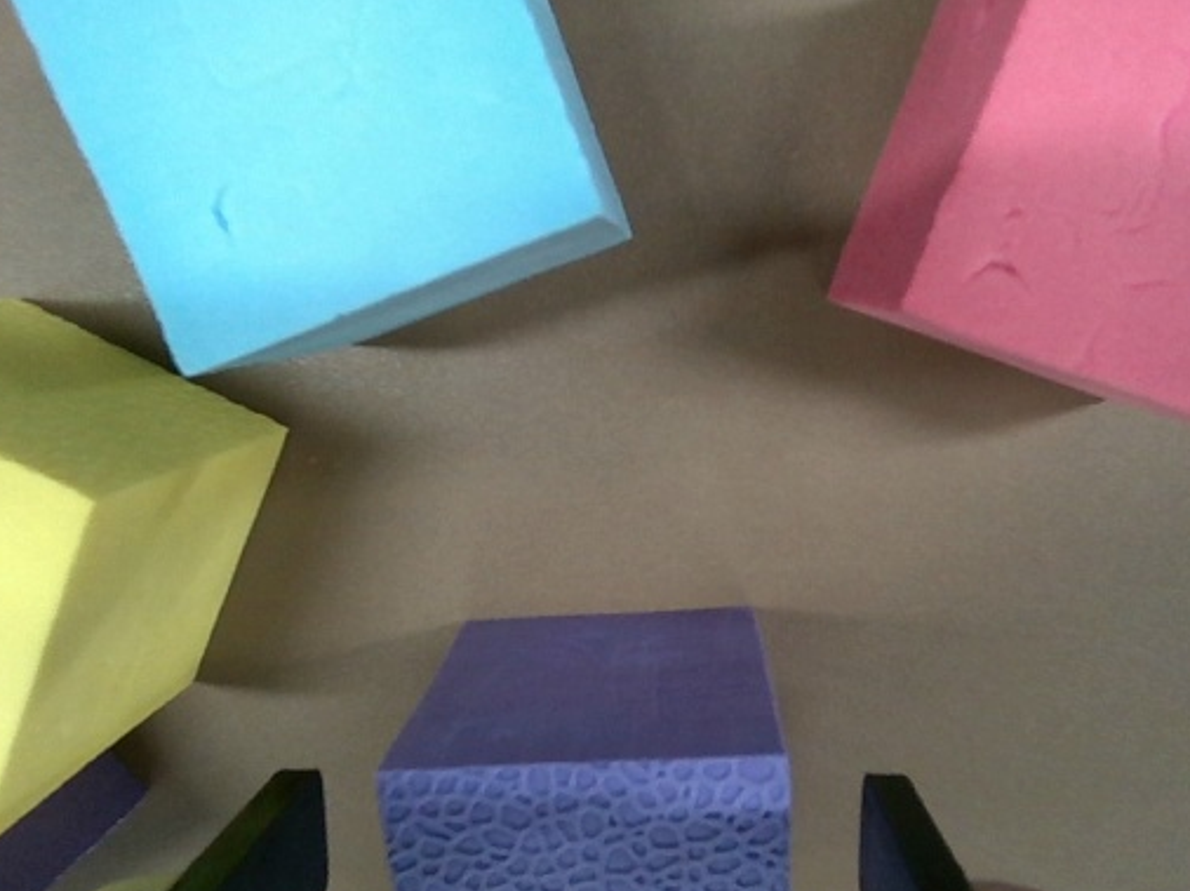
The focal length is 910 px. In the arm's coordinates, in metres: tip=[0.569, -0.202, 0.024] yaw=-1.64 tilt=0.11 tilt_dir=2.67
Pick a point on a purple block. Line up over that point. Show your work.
Purple block: pixel (586, 774)
Where the gripper would land: (592, 824)
Error right in the picture ~ 0.003 m
Error up in the picture ~ 0.026 m
Picture right, in the arm's axes = (cos(yaw), sin(yaw)) = (cos(-1.64), sin(-1.64)) = (-0.069, -0.998)
Picture up, in the arm's axes = (-sin(yaw), cos(yaw)) = (0.998, -0.069)
Move = error right * picture right + error up * picture up = 0.003 * (-0.069, -0.998) + 0.026 * (0.998, -0.069) = (0.026, -0.005) m
New position = tip + move = (0.569, -0.202) + (0.026, -0.005) = (0.595, -0.207) m
Distance to move = sqrt(0.026**2 + (-0.005)**2) = 0.026 m
Lined up to begin with (within 0.02 m)? 0.026 >= 0.02, so no
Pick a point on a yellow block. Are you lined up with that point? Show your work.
Yellow block: pixel (74, 492)
Where the gripper would land: (592, 824)
Error right in the picture ~ -0.065 m
Error up in the picture ~ 0.069 m
Picture right, in the arm's axes = (cos(yaw), sin(yaw)) = (cos(-1.64), sin(-1.64)) = (-0.069, -0.998)
Picture up, in the arm's axes = (-sin(yaw), cos(yaw)) = (0.998, -0.069)
Move = error right * picture right + error up * picture up = -0.065 * (-0.069, -0.998) + 0.069 * (0.998, -0.069) = (0.073, 0.060) m
New position = tip + move = (0.569, -0.202) + (0.073, 0.060) = (0.642, -0.142) m
Distance to move = sqrt(0.073**2 + 0.060**2) = 0.094 m
Lined up (within 0.02 m)? 0.094 >= 0.02, so no
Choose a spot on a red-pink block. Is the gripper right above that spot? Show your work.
Red-pink block: pixel (1130, 198)
Where the gripper would land: (592, 824)
Error right in the picture ~ 0.074 m
Error up in the picture ~ 0.103 m
Picture right, in the arm's axes = (cos(yaw), sin(yaw)) = (cos(-1.64), sin(-1.64)) = (-0.069, -0.998)
Picture up, in the arm's axes = (-sin(yaw), cos(yaw)) = (0.998, -0.069)
Move = error right * picture right + error up * picture up = 0.074 * (-0.069, -0.998) + 0.103 * (0.998, -0.069) = (0.098, -0.081) m
New position = tip + move = (0.569, -0.202) + (0.098, -0.081) = (0.667, -0.283) m
Distance to move = sqrt(0.098**2 + (-0.081)**2) = 0.127 m
Lined up (within 0.02 m)? 0.127 >= 0.02, so no
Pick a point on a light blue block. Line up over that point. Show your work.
Light blue block: pixel (325, 111)
Where the gripper would land: (592, 824)
Error right in the picture ~ -0.025 m
Error up in the picture ~ 0.117 m
Picture right, in the arm's axes = (cos(yaw), sin(yaw)) = (cos(-1.64), sin(-1.64)) = (-0.069, -0.998)
Picture up, in the arm's axes = (-sin(yaw), cos(yaw)) = (0.998, -0.069)
Move = error right * picture right + error up * picture up = -0.025 * (-0.069, -0.998) + 0.117 * (0.998, -0.069) = (0.118, 0.017) m
New position = tip + move = (0.569, -0.202) + (0.118, 0.017) = (0.687, -0.185) m
Distance to move = sqrt(0.118**2 + 0.017**2) = 0.119 m
Lined up to begin with (within 0.02 m)? 0.119 >= 0.02, so no
